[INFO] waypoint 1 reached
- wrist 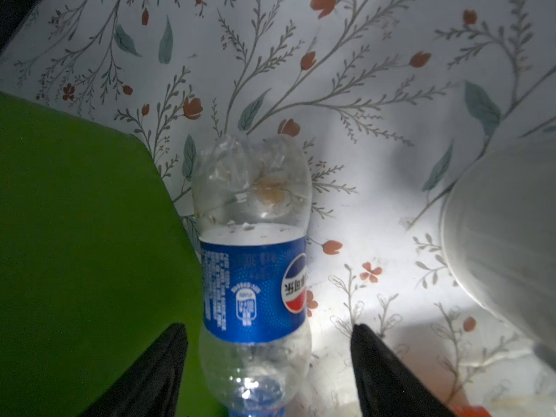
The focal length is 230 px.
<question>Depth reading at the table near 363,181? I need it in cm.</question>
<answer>14.2 centimetres</answer>
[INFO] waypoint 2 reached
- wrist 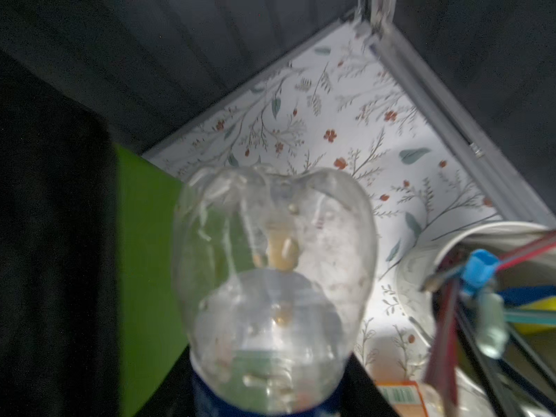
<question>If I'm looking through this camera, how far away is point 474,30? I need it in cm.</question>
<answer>24.2 centimetres</answer>
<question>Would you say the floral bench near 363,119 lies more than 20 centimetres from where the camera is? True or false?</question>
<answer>true</answer>
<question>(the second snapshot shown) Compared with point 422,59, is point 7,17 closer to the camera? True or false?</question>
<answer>true</answer>
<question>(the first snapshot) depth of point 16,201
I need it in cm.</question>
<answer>9.3 centimetres</answer>
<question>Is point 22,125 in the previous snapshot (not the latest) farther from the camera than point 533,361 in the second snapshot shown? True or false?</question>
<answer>false</answer>
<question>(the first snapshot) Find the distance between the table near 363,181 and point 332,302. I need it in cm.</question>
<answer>7.4 centimetres</answer>
